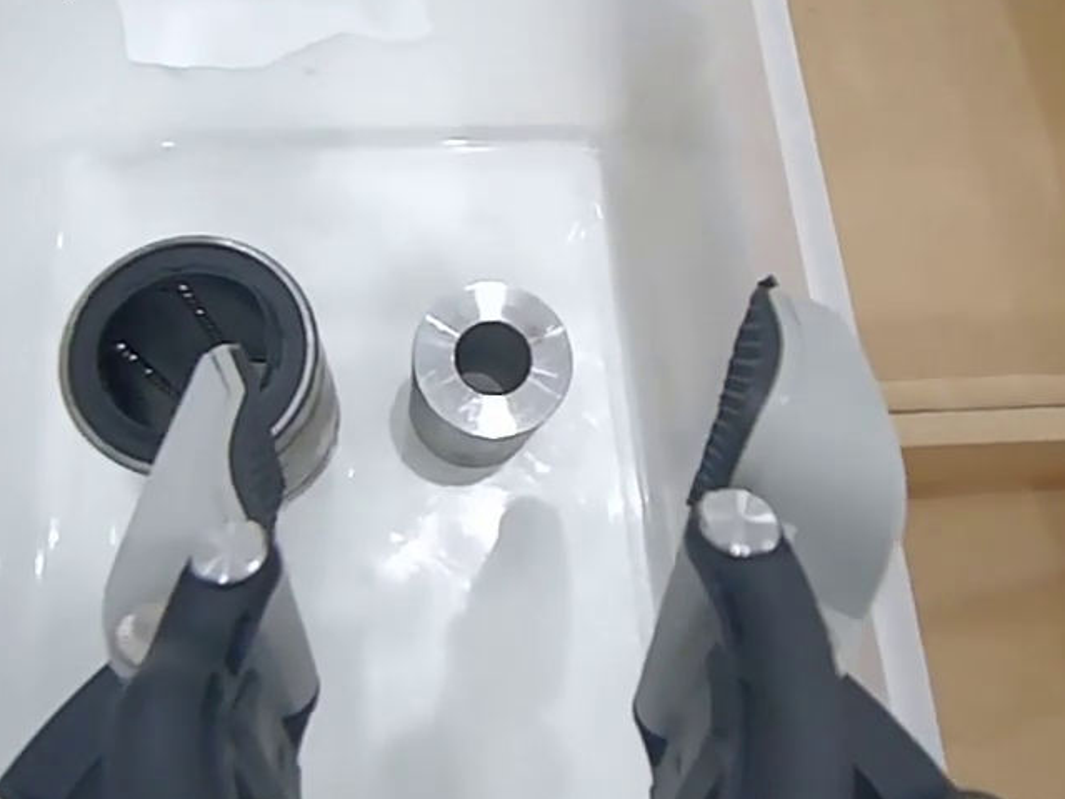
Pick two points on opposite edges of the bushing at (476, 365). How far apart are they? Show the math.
Physical size ≈ 3.8 cm
Opposite edges: (424, 316), (540, 426)
Size in the image = √((540 − 424)² + (426 − 316)²) = 160 px
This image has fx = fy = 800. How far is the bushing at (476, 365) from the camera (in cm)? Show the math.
Distance from the camera = focal length × physical size ÷ size in the image = 800 × 3.8 ÷ 160 = 19.0 cm
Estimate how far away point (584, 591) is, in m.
0.228
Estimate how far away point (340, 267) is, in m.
0.246
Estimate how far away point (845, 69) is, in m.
0.285
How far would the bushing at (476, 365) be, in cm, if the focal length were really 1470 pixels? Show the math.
Distance from the camera = focal length × physical size ÷ size in the image = 1470 × 3.8 ÷ 160 = 34.9 cm
